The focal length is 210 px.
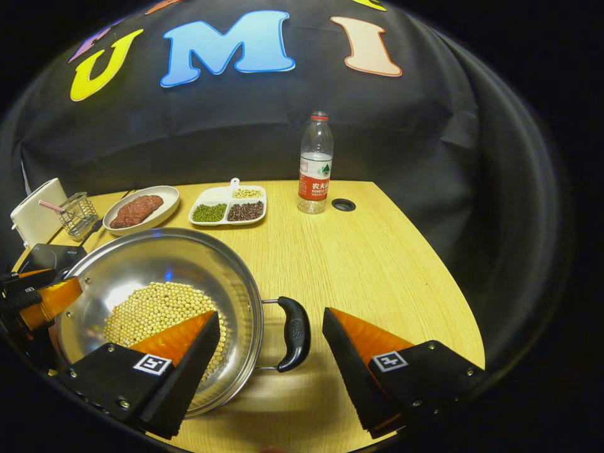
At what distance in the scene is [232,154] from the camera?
483 mm

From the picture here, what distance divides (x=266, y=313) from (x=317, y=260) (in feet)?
0.41

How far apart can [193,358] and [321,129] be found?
0.38m

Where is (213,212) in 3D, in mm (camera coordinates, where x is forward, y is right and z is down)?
(389, -182, -34)

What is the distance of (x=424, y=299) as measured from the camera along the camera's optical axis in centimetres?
25.2

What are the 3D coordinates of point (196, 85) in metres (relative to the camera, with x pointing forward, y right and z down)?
(0.334, -0.239, -0.410)

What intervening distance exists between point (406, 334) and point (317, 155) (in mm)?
350

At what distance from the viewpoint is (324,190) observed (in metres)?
0.39

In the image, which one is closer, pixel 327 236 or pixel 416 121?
pixel 327 236

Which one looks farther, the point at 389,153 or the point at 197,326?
the point at 389,153

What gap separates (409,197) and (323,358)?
0.59m

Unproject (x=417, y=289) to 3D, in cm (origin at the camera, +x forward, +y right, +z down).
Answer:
(26.9, 18.7, 10.8)

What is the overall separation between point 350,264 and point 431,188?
483mm

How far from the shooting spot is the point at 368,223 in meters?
0.41

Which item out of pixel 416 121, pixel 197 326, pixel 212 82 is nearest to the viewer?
pixel 197 326

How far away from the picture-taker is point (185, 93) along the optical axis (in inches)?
13.46

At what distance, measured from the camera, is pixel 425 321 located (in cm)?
21.8

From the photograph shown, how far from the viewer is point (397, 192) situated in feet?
1.93

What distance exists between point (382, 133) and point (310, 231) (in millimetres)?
383

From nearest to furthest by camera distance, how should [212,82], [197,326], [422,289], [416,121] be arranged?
[197,326]
[422,289]
[212,82]
[416,121]

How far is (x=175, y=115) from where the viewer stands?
1.235ft

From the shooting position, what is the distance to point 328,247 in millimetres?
339

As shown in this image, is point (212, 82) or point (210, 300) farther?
point (212, 82)
